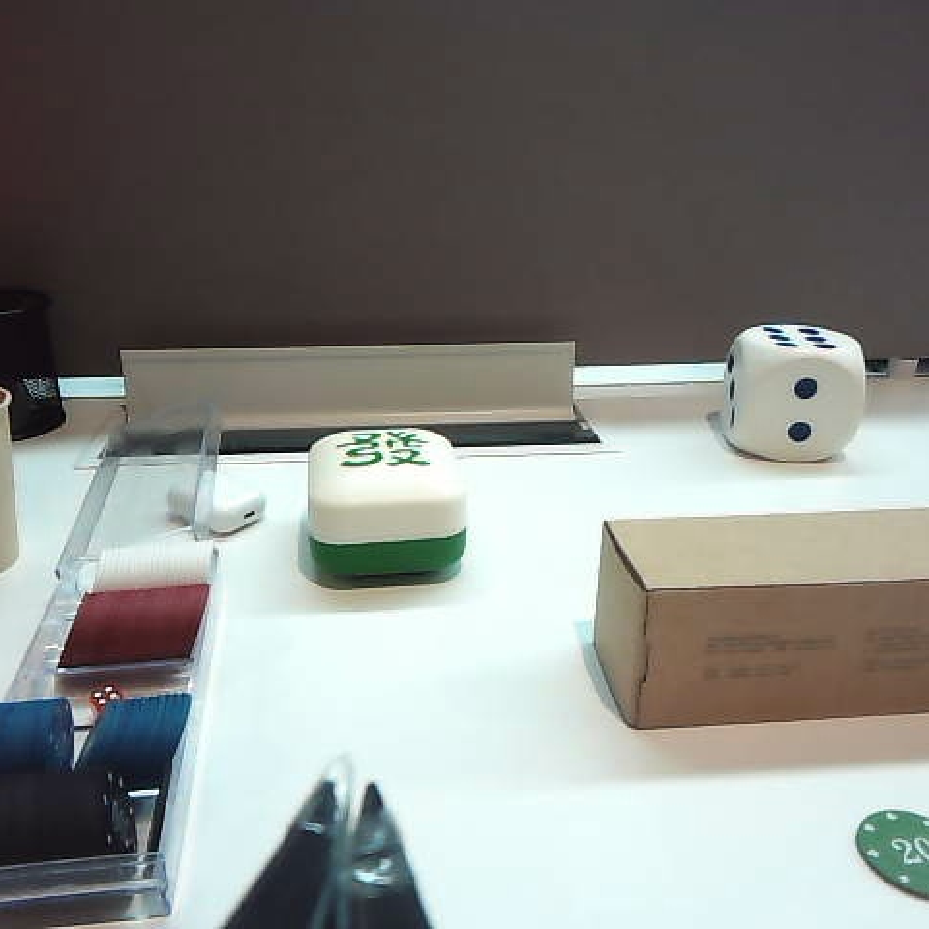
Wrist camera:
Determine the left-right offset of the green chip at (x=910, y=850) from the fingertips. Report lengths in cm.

17.6 cm to the right.

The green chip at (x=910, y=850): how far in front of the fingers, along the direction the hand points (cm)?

14.2 cm.

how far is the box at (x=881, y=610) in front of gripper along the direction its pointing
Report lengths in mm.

222 mm.

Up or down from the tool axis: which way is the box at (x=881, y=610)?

Down.

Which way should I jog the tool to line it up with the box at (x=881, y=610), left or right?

Right.

